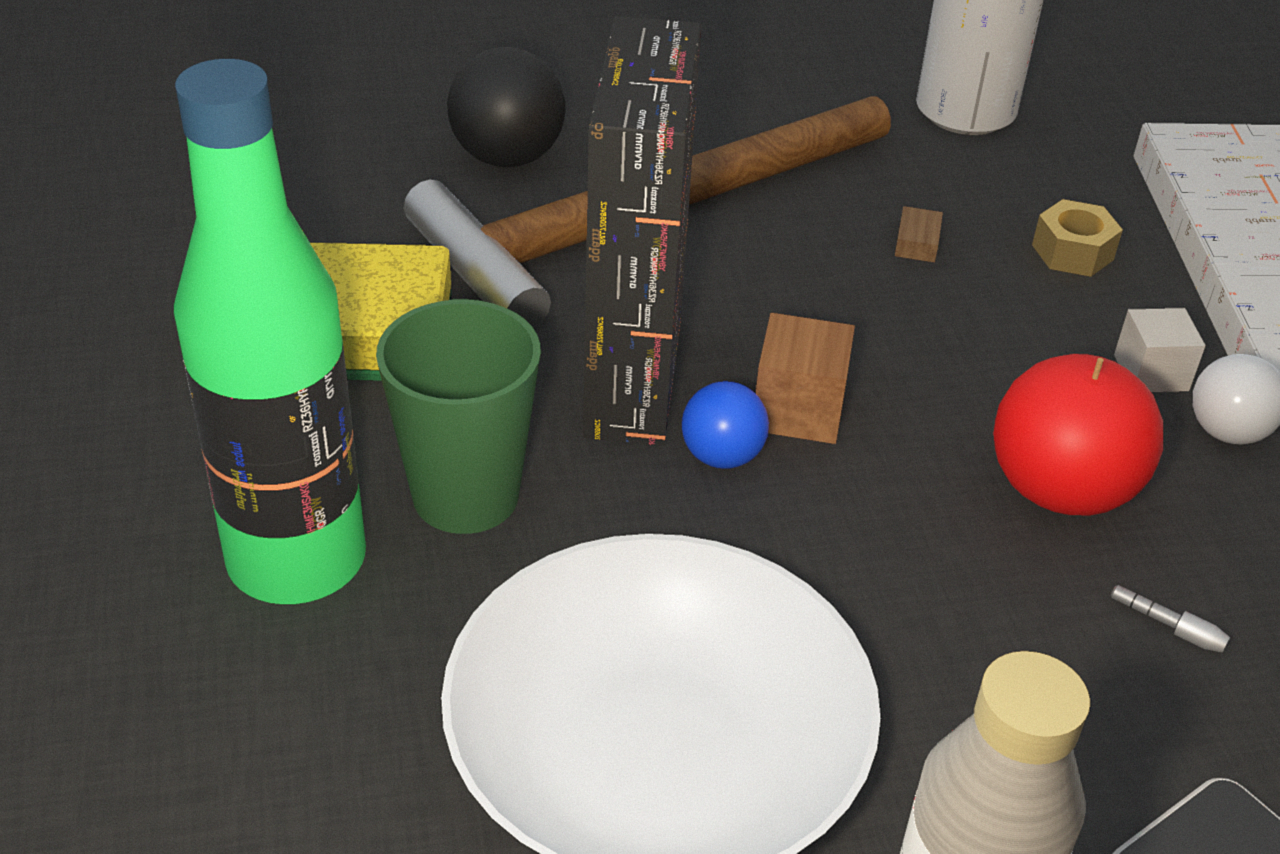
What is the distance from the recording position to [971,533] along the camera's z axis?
0.714 m

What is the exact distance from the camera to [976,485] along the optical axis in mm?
737

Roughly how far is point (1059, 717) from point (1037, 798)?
0.028m

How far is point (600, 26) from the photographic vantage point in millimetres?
1042

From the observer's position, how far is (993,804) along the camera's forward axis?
1.505 ft

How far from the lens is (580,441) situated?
2.457ft

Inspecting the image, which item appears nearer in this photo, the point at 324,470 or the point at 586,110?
the point at 324,470

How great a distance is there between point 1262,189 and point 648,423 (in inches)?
15.59

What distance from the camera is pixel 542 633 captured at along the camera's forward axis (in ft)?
2.101

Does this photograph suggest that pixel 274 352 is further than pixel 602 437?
No

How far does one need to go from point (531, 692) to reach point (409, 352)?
159mm

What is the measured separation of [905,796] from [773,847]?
7.1 centimetres

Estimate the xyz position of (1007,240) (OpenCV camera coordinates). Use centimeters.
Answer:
(20.3, -10.3, 88.2)

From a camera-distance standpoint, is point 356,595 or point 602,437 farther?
point 602,437

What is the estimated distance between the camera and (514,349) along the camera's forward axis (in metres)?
0.686

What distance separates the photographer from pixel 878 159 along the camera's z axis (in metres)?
0.937

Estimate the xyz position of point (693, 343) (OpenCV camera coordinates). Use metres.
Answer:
(0.027, -0.042, 0.805)

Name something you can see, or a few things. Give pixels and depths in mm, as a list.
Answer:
- cup [461,436]: 652 mm
- hammer [565,220]: 842 mm
